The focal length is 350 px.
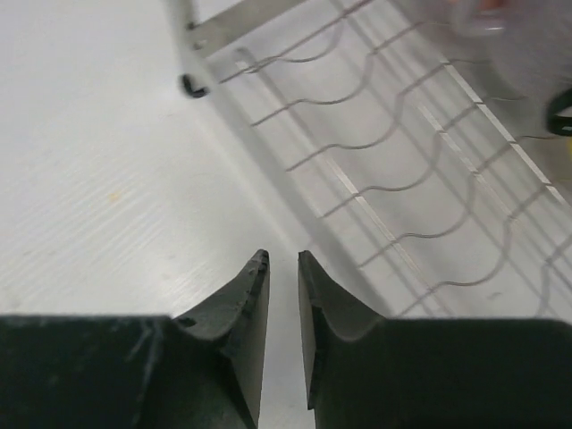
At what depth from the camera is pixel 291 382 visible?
0.24m

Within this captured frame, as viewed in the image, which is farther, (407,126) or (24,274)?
(407,126)

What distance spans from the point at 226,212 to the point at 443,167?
0.597 ft

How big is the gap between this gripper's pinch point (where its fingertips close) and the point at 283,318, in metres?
0.11

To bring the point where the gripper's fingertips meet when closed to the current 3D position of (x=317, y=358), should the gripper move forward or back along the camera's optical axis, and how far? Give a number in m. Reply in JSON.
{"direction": "back", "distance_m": 0.080}

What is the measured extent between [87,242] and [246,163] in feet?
0.42

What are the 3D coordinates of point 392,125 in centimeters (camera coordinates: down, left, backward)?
(-7.7, -8.9, -29.3)

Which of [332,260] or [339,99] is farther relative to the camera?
[339,99]

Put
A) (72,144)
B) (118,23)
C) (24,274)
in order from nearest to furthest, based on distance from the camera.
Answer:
(24,274) < (72,144) < (118,23)

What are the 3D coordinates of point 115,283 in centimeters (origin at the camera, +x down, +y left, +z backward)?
(4.7, 12.0, -24.2)

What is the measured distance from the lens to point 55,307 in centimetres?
23.5

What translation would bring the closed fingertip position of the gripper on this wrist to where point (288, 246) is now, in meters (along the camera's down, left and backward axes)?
(0.004, -0.002, -0.110)

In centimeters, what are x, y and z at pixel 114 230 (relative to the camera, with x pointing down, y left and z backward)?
(0.9, 12.5, -25.0)

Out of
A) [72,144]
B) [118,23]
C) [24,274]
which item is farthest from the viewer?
[118,23]

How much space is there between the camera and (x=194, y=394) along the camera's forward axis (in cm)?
4.4

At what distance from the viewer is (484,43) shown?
0.24 meters

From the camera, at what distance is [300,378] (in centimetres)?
24.1

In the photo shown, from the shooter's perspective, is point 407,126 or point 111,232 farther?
point 407,126

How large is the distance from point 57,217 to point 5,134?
0.08 metres

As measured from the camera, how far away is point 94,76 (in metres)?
0.27

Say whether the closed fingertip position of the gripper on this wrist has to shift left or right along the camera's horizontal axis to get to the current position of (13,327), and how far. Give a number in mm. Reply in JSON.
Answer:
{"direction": "left", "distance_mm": 25}

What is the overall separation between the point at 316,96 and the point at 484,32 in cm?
12.7

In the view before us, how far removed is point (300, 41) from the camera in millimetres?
300

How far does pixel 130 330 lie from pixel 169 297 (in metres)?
0.23

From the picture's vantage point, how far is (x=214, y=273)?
0.821ft

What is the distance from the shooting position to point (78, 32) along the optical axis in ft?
0.92

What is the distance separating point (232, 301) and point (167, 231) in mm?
180
